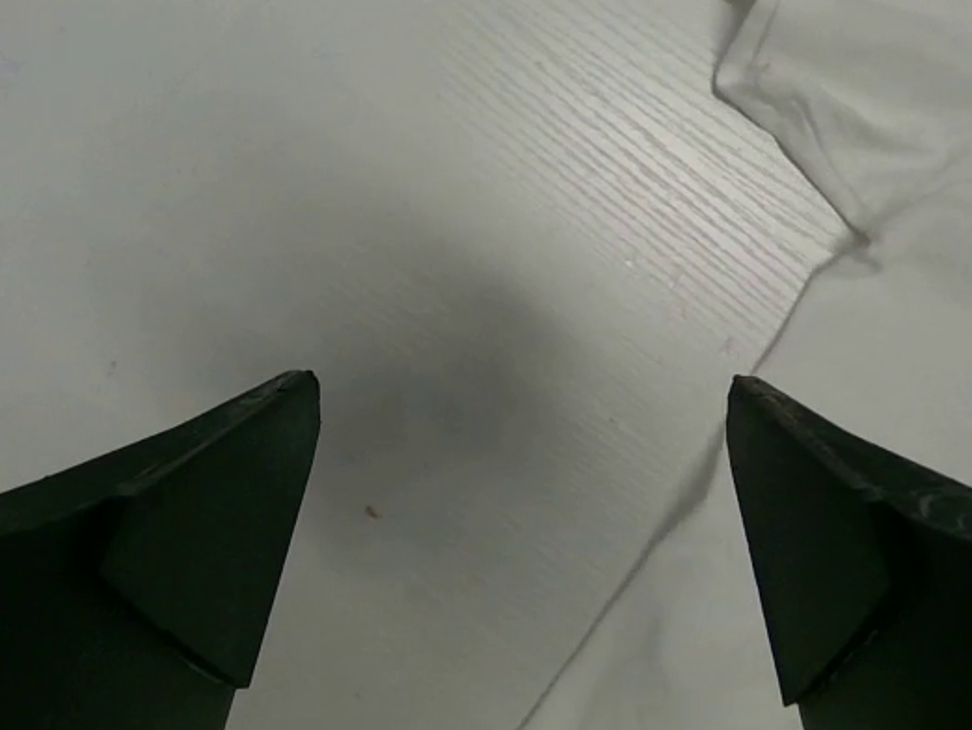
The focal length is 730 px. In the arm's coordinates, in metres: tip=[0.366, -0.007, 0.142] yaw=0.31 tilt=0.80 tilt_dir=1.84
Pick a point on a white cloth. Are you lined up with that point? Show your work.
White cloth: pixel (941, 49)
Spot straight below the gripper: (518, 323)
Error right in the picture ≈ 0.155 m
Error up in the picture ≈ 0.101 m
Picture right, in the arm's axes = (cos(yaw), sin(yaw)) = (cos(0.31), sin(0.31)) = (0.952, 0.305)
Picture up, in the arm's axes = (-sin(yaw), cos(yaw)) = (-0.305, 0.952)
Move = error right × picture right + error up × picture up = 0.155 × (0.952, 0.305) + 0.101 × (-0.305, 0.952) = (0.117, 0.143) m
Target = tip + move = (0.366, -0.007) + (0.117, 0.143) = (0.483, 0.136) m
Distance to move = √(0.117² + 0.143²) = 0.185 m
Lined up (within 0.02 m)? 0.185 ≥ 0.02, so no
